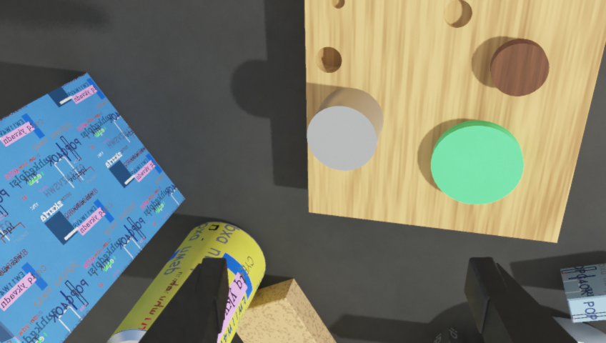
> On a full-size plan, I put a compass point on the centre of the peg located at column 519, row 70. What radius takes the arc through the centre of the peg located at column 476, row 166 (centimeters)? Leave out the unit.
5.8
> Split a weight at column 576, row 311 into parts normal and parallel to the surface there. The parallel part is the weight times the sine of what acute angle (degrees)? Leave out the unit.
0
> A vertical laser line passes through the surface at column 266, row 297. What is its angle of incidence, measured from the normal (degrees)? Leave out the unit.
90
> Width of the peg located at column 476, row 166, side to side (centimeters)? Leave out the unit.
4.9
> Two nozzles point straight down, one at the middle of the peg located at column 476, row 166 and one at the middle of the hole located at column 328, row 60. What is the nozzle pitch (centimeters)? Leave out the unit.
10.0
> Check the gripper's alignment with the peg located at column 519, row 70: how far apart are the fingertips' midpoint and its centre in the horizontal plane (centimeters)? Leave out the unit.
5.6
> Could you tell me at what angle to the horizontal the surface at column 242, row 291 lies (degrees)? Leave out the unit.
90
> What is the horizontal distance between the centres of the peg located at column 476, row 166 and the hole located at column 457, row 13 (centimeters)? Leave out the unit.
8.3
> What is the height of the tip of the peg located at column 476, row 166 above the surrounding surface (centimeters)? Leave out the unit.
0.8
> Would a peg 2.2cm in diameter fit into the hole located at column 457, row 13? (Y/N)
N
